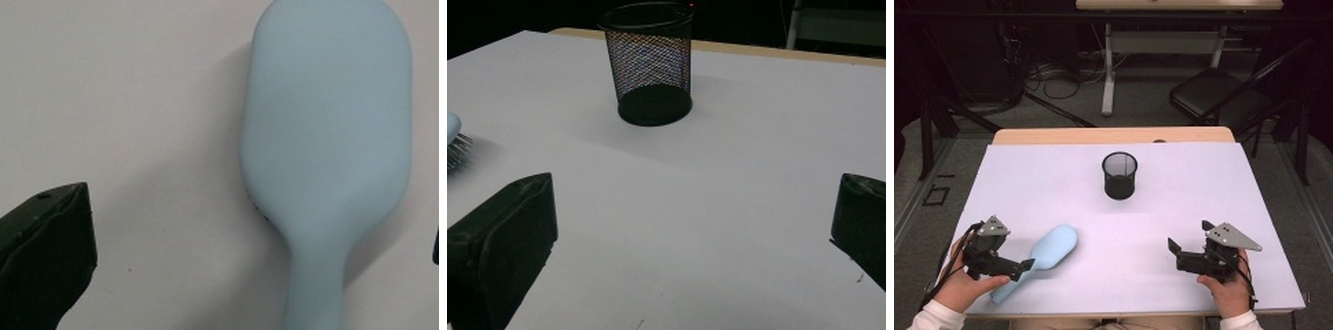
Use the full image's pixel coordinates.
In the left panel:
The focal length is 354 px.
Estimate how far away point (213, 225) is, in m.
0.17
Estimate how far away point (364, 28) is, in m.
0.16
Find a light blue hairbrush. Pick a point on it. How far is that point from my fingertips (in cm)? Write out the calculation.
Where the fingertips would meet: at (273, 201), depth ≈ 11.2 cm
Light blue hairbrush: at (325, 153), depth ≈ 14.2 cm
Ahead = object depth − fingertip depth = 14.2 − 11.2 = 3.0 cm
Right of the fingertips ≈ 2.4 cm
Down from the fingertips ≈ -1.9 cm
Straight-line distance = √(ahead² + right² + down²) = √(3.0² + 2.4² + (-1.9)²) = 4.3 cm
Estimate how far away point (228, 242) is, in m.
0.17
